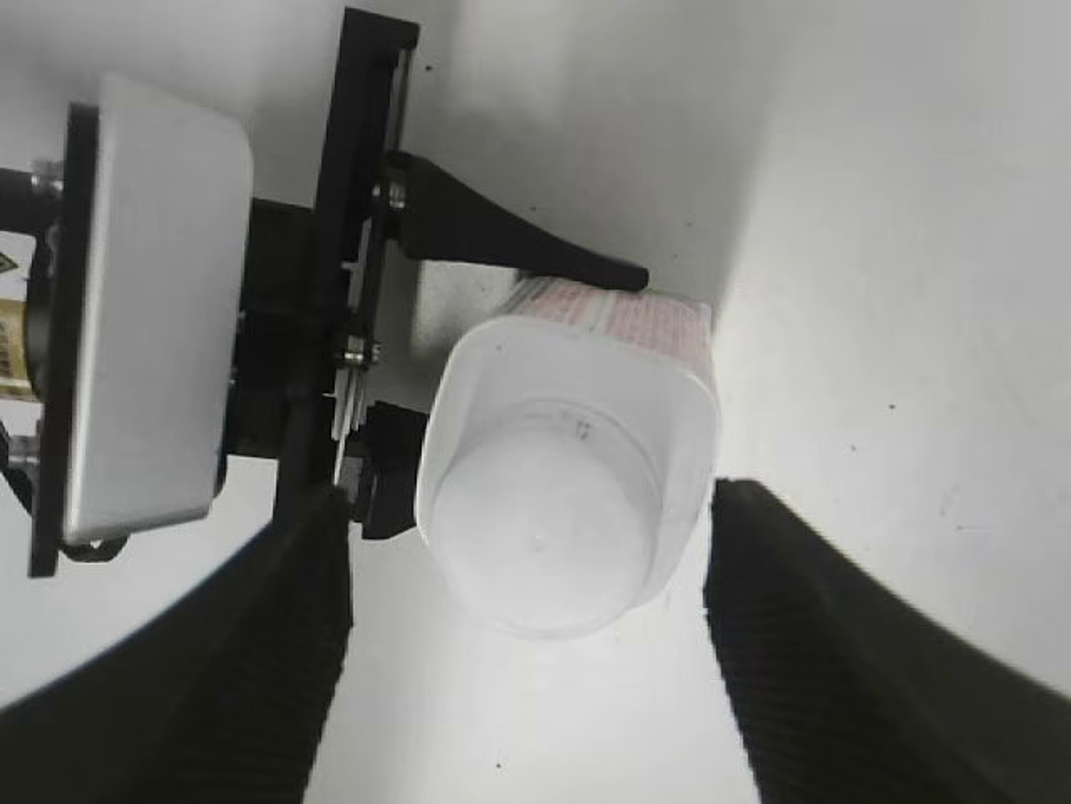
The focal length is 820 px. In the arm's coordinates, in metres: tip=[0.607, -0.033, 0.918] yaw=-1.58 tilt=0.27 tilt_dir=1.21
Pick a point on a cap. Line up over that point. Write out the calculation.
Cap: pixel (539, 528)
Where the gripper would land: (550, 502)
Gap right in the picture ≈ -0.001 m
Gap up in the picture ≈ -0.004 m
Picture right, in the arm's axes = (cos(yaw), sin(yaw)) = (cos(-1.58), sin(-1.58)) = (-0.009, -1.000)
Picture up, in the arm's axes = (-sin(yaw), cos(yaw)) = (1.000, -0.009)
Move = gap right · picture right + gap up · picture up = -0.001 · (-0.009, -1.000) + (-0.004) · (1.000, -0.009) = (-0.004, 0.001) m
Goal = tip + move = (0.607, -0.033) + (-0.004, 0.001) = (0.603, -0.032) m
Distance to move = √((-0.004)² + 0.001²) = 0.004 m
Already lined up (within 0.02 m)? 0.004 < 0.02, so yes
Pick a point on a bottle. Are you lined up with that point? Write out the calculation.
Bottle: pixel (670, 359)
Where the gripper would land: (550, 502)
Gap right in the picture ≈ 0.016 m
Gap up in the picture ≈ 0.015 m
Picture right, in the arm's axes = (cos(yaw), sin(yaw)) = (cos(-1.58), sin(-1.58)) = (-0.009, -1.000)
Picture up, in the arm's axes = (-sin(yaw), cos(yaw)) = (1.000, -0.009)
Move = gap right · picture right + gap up · picture up = 0.016 · (-0.009, -1.000) + 0.015 · (1.000, -0.009) = (0.015, -0.016) m
Goal = tip + move = (0.607, -0.033) + (0.015, -0.016) = (0.622, -0.049) m
Distance to move = √(0.015² + (-0.016)²) = 0.022 m
Lined up (within 0.02 m)? 0.022 ≥ 0.02, so no
